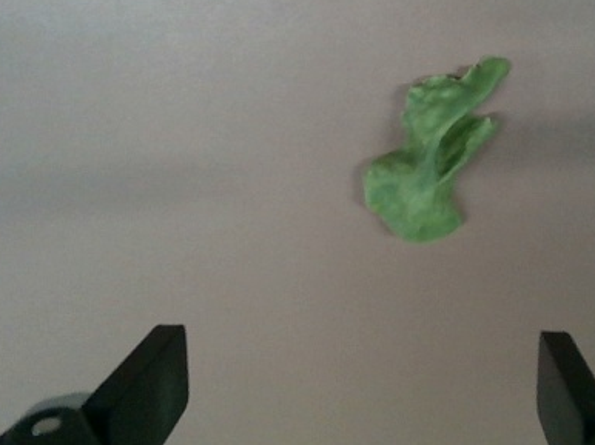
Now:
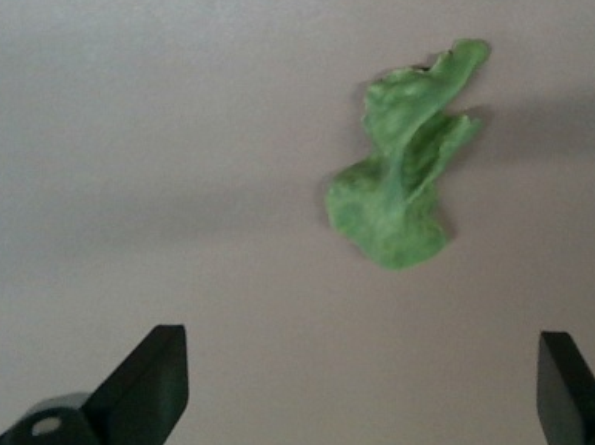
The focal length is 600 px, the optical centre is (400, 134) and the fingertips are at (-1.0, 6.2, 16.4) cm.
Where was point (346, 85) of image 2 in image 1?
[389, 86]
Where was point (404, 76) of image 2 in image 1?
[441, 82]
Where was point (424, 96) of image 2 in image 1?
[458, 99]
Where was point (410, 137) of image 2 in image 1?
[445, 131]
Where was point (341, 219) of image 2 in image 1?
[375, 197]
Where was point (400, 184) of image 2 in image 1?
[433, 169]
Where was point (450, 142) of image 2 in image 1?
[475, 138]
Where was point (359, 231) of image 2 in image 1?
[391, 208]
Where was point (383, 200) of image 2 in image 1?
[417, 182]
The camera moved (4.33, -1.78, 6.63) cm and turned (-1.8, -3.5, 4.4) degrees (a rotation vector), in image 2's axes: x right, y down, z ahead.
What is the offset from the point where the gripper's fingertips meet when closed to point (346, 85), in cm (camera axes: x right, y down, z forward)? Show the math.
Same point in image 1: (389, 86)
Lens distortion: small
Corrected for the turn = (389, 86) rotated by (1.8, 3.5, -4.4) degrees = (421, 67)
Disparity in x = 421 − 346 = 75 px
Pixels from centre = 421 − 400 = 21 px
Depth = (focal length × move right − pixels from centre × move ahead) / disparity = (600 × 4.33 − 21 × 6.63) / 75 = (2598 − 139.23) / 75 = 2458.77 / 75 = 32.8 cm
Right of the camera = (x − centre x) × depth / focal length = (346 − 400) × 32.8 / 600 = -3.0 cm
Down from the camera = (y − centre y) × depth / focal length = (85 − 134) × 32.8 / 600 = -2.7 cm
Offset = (right, down, depth) − fingertips = (-3.0, -2.7, 32.8) − (-1.0, 6.2, 16.4) = (-2.0, -8.9, 16.4) cm
If I closed now, would that point be between the fingertips? no
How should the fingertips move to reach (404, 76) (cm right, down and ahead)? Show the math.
Same point in image 1: (441, 82)
Lens distortion: small
Corrected for the turn = (441, 82) rotated by (1.8, 3.5, -4.4) degrees = (473, 58)
Disparity in x = 473 − 404 = 69 px
Pixels from centre = 473 − 400 = 73 px
Depth = (focal length × move right − pixels from centre × move ahead) / disparity = (600 × 4.33 − 73 × 6.63) / 69 = (2598 − 483.99) / 69 = 2114.01 / 69 = 30.6 cm
Right of the camera = (x − centre x) × depth / focal length = (404 − 400) × 30.6 / 600 = 0.2 cm
Down from the camera = (y − centre y) × depth / focal length = (76 − 134) × 30.6 / 600 = -3.0 cm
Offset = (right, down, depth) − fingertips = (0.2, -3.0, 30.6) − (-1.0, 6.2, 16.4) = (1.2, -9.2, 14.2) cm
If I closed now, would that point be between the fingertips? no
